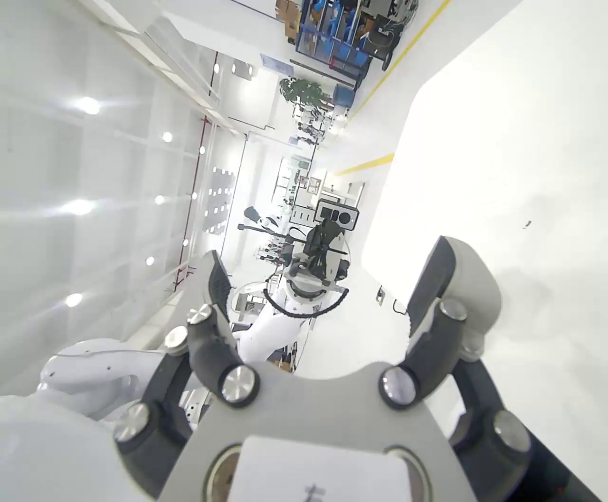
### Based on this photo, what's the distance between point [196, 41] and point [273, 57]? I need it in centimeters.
My estimate is 171.7 centimeters.

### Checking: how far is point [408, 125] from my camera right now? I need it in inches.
25.7 inches.

